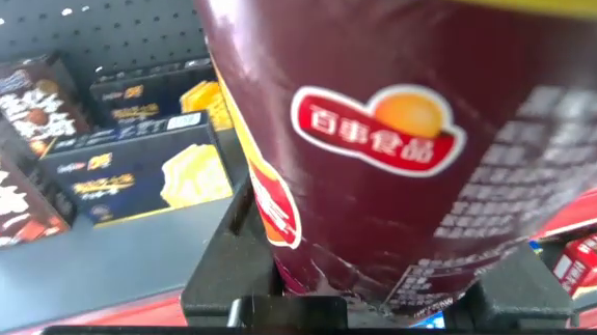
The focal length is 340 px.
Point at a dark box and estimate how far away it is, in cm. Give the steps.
Location: (133, 169)
Edges: (60, 185), (218, 153)
Span in pixels = √((218 - 60)² + (185 - 153)²) = 161 px
True span ≈ 15.8 cm
Depth = focal length · true span / span in pixels = 340 · 15.8 / 161 = 33.4 cm
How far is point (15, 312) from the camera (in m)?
0.310
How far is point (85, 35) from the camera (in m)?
0.415
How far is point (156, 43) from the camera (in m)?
0.444
